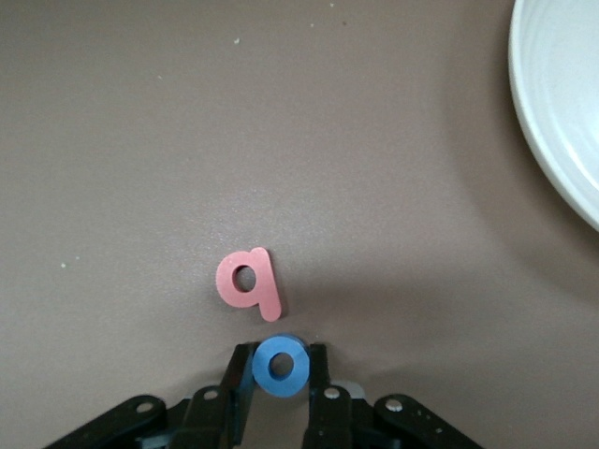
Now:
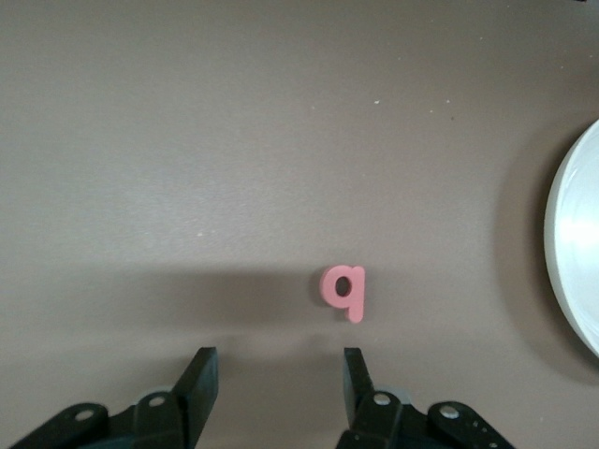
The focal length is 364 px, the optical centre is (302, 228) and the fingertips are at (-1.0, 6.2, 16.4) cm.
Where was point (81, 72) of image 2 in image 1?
out of view
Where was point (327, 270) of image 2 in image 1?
[219, 264]
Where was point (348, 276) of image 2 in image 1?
[247, 263]
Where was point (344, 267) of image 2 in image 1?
[239, 253]
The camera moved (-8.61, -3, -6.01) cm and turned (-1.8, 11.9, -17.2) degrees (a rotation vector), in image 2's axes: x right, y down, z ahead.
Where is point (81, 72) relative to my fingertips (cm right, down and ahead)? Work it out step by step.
In image 1: out of view, so can't triangulate
Depth by eye: about 19.3 cm
Right of the camera: about -11.8 cm
Down from the camera: about -8.4 cm
From the fingertips = (right, down, depth) - fingertips = (-11.8, -8.4, 19.3) - (-1.0, 6.2, 16.4) = (-10.8, -14.6, 2.9) cm
Is that point where the fingertips would close? no
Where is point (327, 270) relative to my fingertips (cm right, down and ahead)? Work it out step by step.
In image 1: (219, 264)
Lens distortion: small
Corrected for the turn = (219, 264) rotated by (1.8, -11.9, 17.2) degrees = (130, 215)
Shift in x = 130 - 327 = -197 px
Pixels from centre = 130 - 302 = -172 px
Depth = (focal length * move right - pixels from centre * move ahead) / shift = (364 * (-8.61) - (-172) * (-6.01)) / (-197) = (-3134.04 - 1033.72) / (-197) = -4167.76 / (-197) = 21.2 cm
Right of the camera = (x - centre x) * depth / focal length = (327 - 302) * 21.2 / 364 = 1.5 cm
Down from the camera = (y - centre y) * depth / focal length = (270 - 228) * 21.2 / 364 = 2.4 cm
From the fingertips = (right, down, depth) - fingertips = (1.5, 2.4, 21.2) - (-1.0, 6.2, 16.4) = (2.5, -3.8, 4.8) cm
Is that point where the fingertips would close? no
